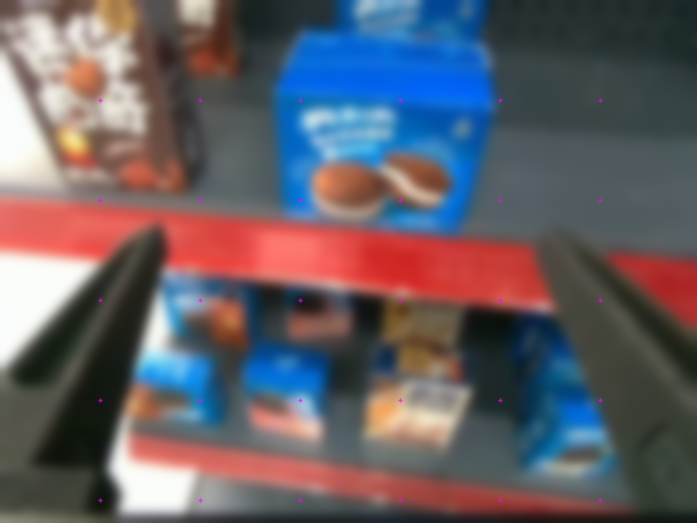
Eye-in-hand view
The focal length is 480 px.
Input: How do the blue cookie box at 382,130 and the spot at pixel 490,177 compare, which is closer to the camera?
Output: blue cookie box at 382,130
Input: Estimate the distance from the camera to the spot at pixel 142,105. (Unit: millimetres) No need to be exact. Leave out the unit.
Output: 283
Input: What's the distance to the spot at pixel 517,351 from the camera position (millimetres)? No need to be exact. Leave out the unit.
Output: 680
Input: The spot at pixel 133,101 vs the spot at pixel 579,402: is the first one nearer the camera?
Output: yes
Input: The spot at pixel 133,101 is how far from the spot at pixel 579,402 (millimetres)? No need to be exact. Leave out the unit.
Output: 527
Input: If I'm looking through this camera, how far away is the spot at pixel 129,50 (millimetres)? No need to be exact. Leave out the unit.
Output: 261
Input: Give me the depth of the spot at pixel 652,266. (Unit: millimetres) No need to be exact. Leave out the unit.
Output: 295
